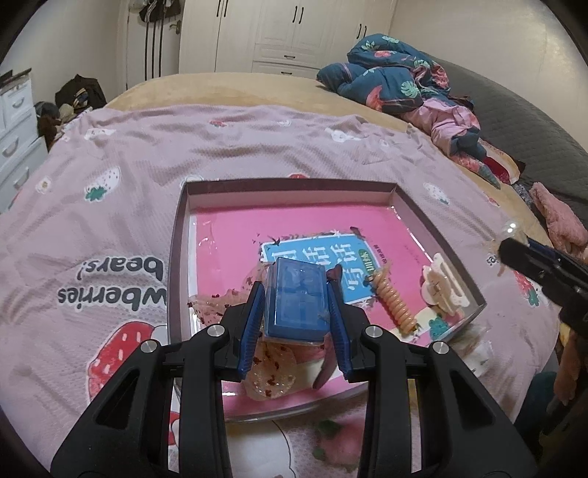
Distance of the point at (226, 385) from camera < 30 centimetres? yes
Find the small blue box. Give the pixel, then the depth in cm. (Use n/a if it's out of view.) (297, 302), 10.5 centimetres
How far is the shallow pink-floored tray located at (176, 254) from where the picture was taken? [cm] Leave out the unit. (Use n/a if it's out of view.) 17.2
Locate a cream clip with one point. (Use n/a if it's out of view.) (443, 291)
